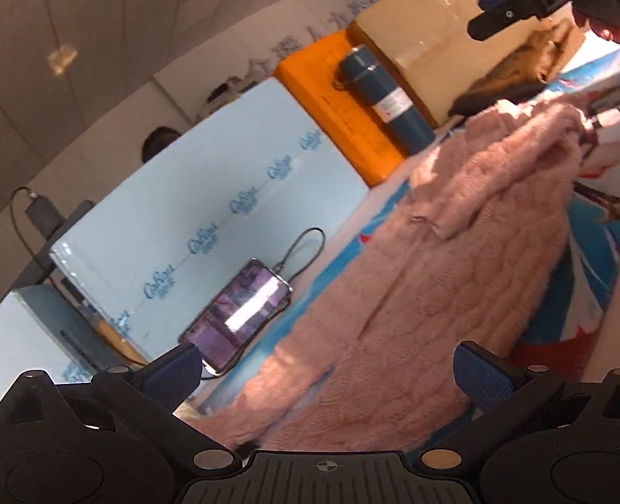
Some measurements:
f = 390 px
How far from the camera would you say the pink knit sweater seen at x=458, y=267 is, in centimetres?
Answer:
25.5 cm.
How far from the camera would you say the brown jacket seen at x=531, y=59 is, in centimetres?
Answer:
46.9 cm.
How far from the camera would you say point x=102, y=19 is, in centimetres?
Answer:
227.8 cm.
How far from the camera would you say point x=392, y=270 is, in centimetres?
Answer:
34.3 cm.
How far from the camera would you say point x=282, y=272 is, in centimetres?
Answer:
58.1 cm.
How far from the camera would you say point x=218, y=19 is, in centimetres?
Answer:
383.4 cm.
